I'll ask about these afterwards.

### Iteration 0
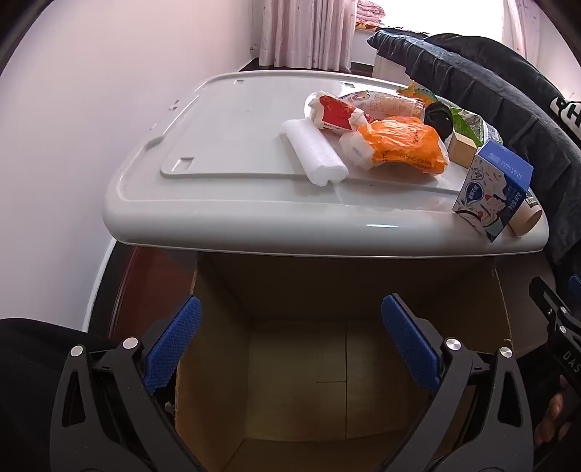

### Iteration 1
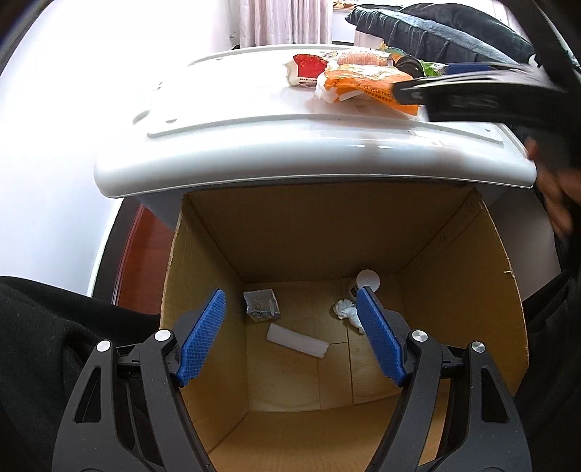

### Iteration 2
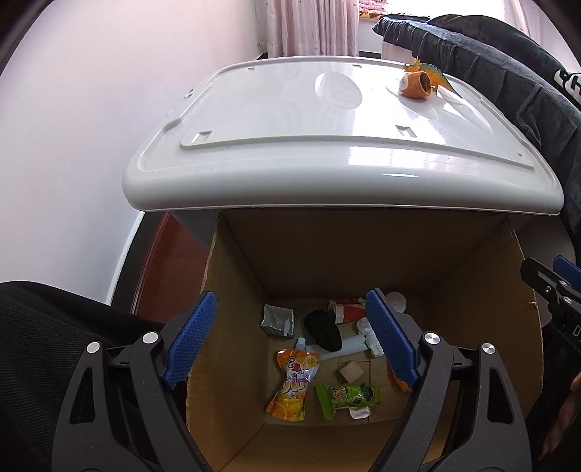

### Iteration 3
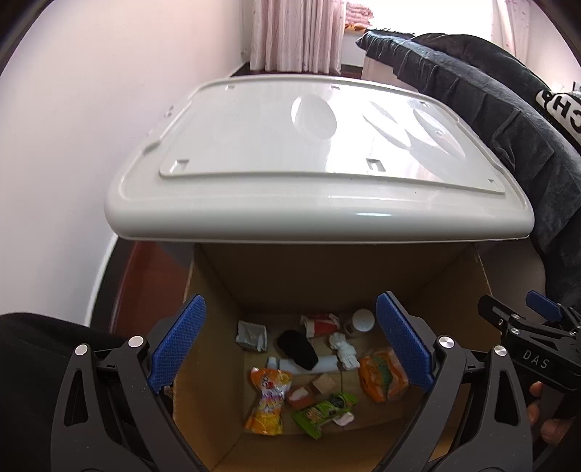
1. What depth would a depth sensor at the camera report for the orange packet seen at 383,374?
The camera is 375 millimetres from the orange packet seen at 383,374.
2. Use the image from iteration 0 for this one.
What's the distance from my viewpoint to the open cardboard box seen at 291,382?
Close to 387 millimetres.
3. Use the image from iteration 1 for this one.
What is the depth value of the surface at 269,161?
Approximately 170 millimetres.
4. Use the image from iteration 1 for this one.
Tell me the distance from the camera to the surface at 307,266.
396 millimetres from the camera.
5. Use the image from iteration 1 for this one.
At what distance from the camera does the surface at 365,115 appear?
About 201 millimetres.
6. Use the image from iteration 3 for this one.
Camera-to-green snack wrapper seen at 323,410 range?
About 326 millimetres from the camera.
